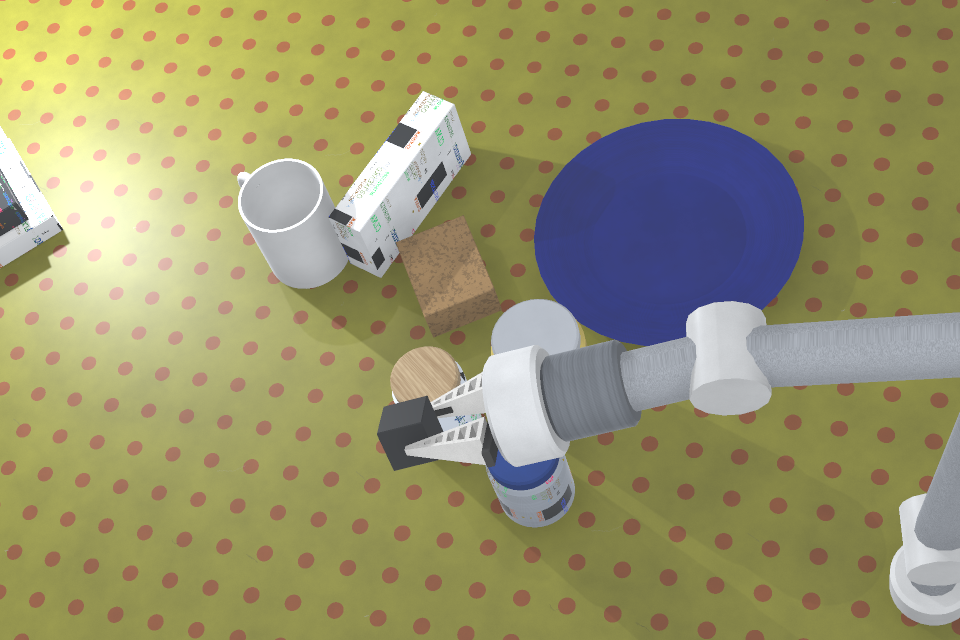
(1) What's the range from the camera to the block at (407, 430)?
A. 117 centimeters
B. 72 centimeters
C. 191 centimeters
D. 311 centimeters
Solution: A
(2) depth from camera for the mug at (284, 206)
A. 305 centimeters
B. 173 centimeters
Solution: B
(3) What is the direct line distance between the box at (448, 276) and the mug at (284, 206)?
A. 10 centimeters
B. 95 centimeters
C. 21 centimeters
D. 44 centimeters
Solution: C
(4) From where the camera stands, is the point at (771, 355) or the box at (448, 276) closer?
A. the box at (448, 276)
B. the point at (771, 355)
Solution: B
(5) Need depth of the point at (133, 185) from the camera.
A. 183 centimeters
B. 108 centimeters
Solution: A
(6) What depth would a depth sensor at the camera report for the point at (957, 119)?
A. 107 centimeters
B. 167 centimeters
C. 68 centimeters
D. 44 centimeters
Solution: B
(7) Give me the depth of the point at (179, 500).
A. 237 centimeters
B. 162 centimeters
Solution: B
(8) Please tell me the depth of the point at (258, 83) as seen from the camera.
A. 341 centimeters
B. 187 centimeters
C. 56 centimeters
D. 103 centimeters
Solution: B
